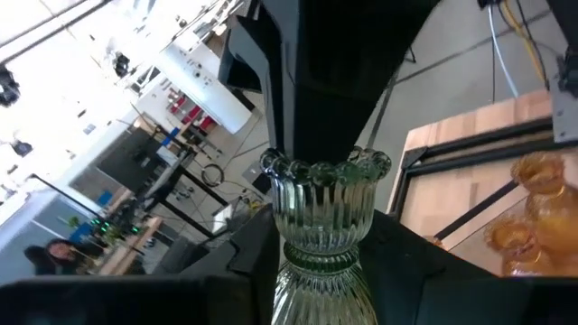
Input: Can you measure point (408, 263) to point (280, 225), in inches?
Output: 1.5 in
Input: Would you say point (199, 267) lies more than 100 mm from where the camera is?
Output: No
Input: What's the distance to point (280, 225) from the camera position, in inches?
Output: 3.5 in
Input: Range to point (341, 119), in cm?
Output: 8.9 cm
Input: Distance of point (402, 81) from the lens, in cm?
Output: 310.0 cm
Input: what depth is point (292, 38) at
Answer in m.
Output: 0.086 m
